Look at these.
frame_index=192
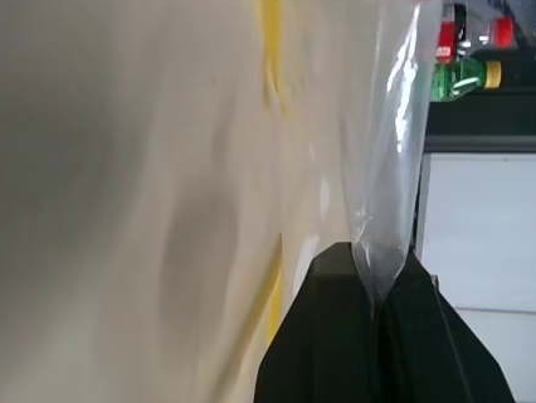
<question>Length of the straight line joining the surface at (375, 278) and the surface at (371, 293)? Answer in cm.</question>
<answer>0.3cm</answer>
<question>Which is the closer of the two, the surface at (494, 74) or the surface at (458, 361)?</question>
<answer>The surface at (458, 361)</answer>
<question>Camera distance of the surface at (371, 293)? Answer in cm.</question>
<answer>7.5cm</answer>
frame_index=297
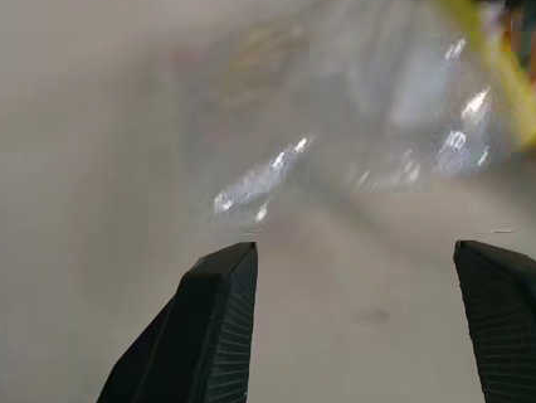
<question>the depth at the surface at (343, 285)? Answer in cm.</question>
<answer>23.1cm</answer>
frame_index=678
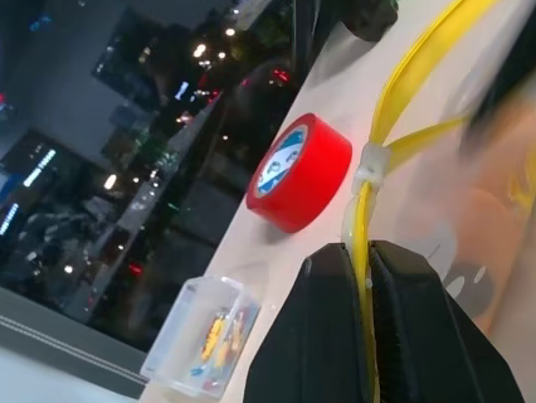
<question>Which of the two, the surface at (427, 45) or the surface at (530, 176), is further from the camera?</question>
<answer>The surface at (530, 176)</answer>
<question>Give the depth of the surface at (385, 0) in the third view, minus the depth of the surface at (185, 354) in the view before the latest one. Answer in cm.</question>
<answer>45.5cm</answer>
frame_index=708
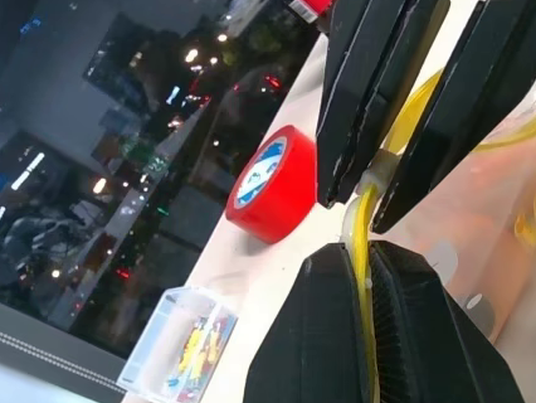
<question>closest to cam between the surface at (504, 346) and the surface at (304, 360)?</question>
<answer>The surface at (304, 360)</answer>
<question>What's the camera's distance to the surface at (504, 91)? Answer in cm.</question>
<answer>9.0cm</answer>
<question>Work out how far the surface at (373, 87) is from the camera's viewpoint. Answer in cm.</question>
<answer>9.6cm</answer>
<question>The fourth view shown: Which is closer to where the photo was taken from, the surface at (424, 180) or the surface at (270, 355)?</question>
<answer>The surface at (270, 355)</answer>
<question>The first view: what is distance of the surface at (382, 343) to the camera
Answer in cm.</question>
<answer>6.9cm</answer>
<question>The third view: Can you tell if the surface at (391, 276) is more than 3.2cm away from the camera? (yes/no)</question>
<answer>Yes</answer>
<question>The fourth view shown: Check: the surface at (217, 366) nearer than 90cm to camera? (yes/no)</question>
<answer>Yes</answer>
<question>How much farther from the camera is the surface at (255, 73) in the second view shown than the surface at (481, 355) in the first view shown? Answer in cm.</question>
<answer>25.2cm</answer>
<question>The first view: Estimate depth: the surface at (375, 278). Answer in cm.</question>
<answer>7.7cm</answer>
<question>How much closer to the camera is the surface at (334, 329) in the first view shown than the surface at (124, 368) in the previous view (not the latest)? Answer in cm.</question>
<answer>66.0cm</answer>
